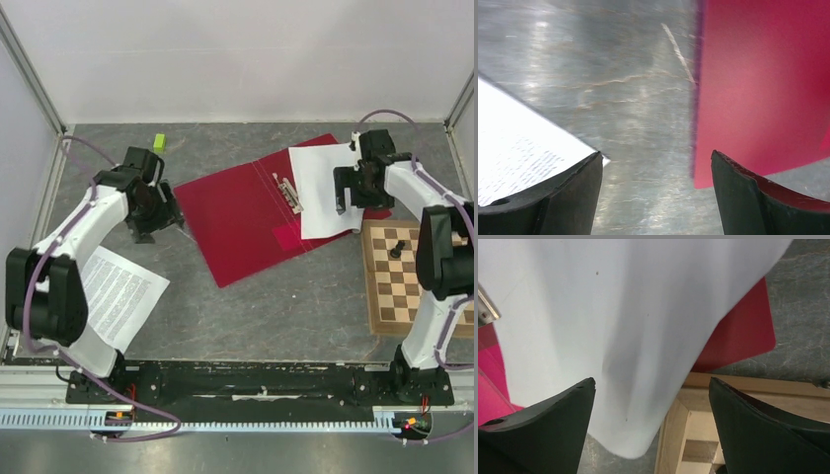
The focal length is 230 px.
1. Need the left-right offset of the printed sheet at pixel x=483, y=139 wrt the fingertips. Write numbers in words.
One hundred fifty-seven millimetres to the left.
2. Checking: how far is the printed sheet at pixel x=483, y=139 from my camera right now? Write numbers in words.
Two hundred seven millimetres.
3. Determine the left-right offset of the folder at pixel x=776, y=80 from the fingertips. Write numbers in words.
One hundred twenty-nine millimetres to the right.
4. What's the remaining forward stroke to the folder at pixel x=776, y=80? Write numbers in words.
One hundred seventeen millimetres.
